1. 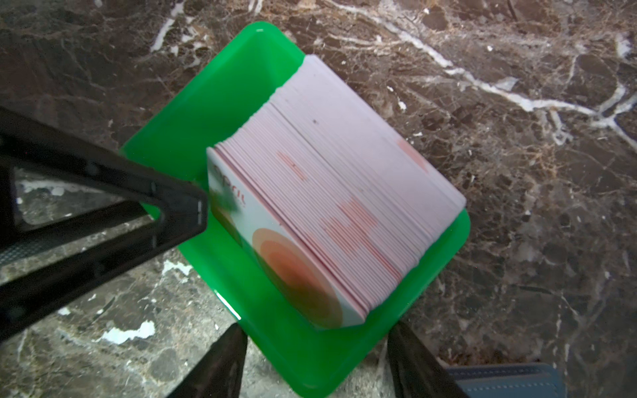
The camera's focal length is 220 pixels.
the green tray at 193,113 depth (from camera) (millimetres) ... 108
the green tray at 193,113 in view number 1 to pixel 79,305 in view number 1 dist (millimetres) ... 129
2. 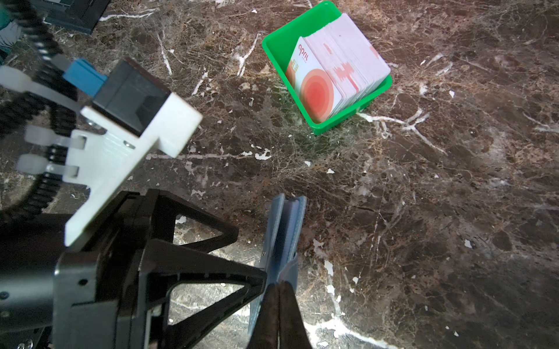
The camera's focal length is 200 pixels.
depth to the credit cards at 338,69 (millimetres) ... 207
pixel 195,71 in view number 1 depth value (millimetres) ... 150
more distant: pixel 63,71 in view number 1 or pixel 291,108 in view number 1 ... pixel 63,71 in view number 1
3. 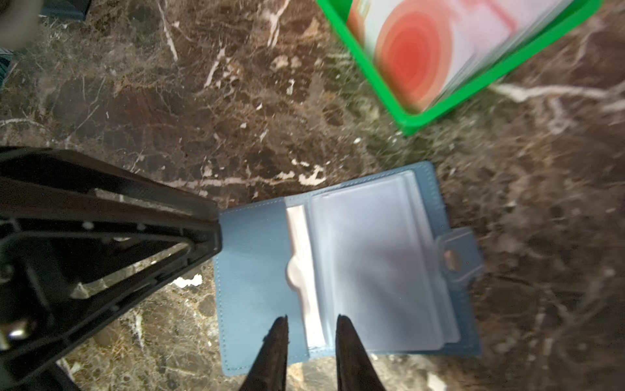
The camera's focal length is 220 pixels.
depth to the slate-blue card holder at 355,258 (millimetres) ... 147
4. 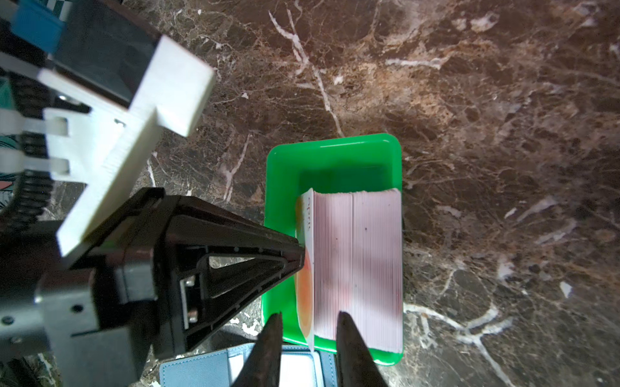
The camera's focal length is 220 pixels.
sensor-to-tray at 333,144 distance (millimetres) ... 150
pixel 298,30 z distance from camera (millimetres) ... 217
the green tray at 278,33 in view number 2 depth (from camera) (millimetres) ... 237
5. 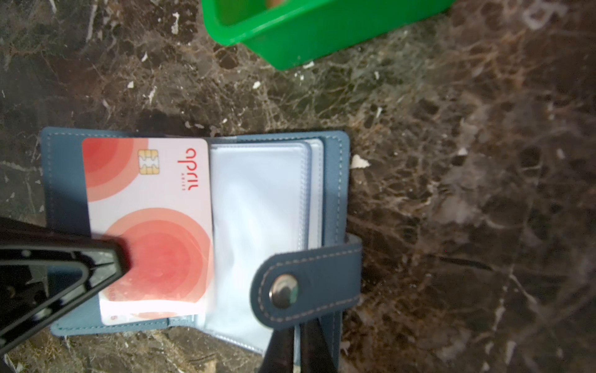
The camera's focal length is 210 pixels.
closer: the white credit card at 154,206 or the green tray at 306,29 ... green tray
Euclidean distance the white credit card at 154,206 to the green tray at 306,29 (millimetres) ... 100
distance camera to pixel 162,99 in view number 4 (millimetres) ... 82
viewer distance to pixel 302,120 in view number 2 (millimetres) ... 253
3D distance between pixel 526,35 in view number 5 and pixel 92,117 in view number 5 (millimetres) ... 254
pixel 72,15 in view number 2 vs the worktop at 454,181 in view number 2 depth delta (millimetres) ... 117
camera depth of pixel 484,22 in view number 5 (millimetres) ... 79
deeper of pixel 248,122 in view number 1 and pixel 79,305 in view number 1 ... pixel 79,305 in view number 1
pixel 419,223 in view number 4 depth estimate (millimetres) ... 165
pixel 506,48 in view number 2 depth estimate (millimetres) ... 232
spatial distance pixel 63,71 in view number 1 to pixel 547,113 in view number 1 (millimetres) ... 319
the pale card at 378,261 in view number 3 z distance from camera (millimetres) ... 143
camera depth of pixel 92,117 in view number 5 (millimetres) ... 160
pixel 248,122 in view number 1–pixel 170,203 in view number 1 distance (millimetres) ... 39
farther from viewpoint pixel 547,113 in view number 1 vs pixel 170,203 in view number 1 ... pixel 547,113 in view number 1
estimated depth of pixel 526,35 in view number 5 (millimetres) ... 75
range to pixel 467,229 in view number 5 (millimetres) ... 82
